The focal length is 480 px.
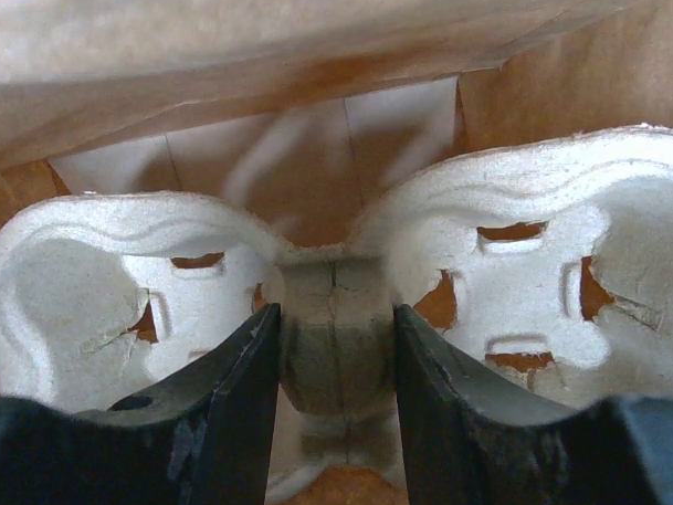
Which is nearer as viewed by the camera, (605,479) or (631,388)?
(605,479)

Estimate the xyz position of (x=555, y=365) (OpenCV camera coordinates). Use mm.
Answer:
(71, 37, 154)

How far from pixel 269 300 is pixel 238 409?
5.9 cm

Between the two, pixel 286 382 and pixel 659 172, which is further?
pixel 286 382

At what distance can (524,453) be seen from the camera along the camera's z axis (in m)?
0.05

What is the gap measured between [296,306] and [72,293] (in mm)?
66

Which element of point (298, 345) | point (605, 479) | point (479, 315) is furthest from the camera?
point (479, 315)

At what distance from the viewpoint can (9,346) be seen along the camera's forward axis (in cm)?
13.1

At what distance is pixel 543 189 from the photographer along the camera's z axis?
11.3 cm

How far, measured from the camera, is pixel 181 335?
15.7 centimetres

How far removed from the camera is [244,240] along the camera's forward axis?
0.411 ft

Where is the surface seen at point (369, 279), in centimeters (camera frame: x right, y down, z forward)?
(0.9, 0.7, 13.0)

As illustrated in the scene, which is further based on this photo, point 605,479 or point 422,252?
point 422,252

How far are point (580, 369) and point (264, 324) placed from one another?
0.329 feet

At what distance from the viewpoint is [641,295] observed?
13.2 cm

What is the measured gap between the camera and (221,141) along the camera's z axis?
293 millimetres

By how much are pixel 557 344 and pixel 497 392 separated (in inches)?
3.31

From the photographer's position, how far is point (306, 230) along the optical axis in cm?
29.8

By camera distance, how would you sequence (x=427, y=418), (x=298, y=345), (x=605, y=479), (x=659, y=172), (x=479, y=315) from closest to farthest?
(x=605, y=479) → (x=427, y=418) → (x=659, y=172) → (x=298, y=345) → (x=479, y=315)

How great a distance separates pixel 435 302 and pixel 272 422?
2.69 inches

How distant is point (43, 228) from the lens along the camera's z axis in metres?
0.12

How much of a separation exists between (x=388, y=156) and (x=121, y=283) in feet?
0.64

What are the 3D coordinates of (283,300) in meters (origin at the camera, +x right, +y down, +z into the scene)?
(-0.015, 0.013, 0.132)
